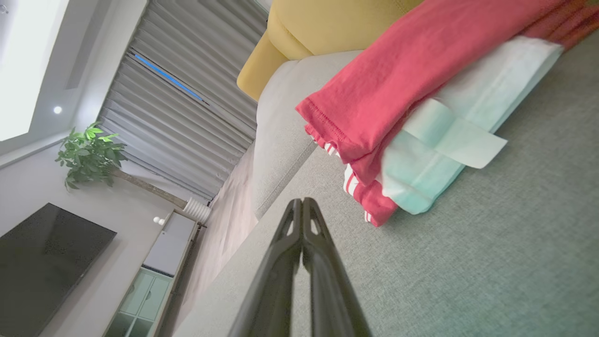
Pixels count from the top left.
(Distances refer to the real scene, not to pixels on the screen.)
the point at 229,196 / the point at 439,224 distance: 2.95 m
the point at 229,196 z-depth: 2.93 m
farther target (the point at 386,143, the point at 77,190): the point at 77,190
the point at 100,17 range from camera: 2.64 m
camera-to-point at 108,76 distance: 3.06 m
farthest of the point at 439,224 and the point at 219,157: the point at 219,157
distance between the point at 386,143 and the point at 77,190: 3.71 m
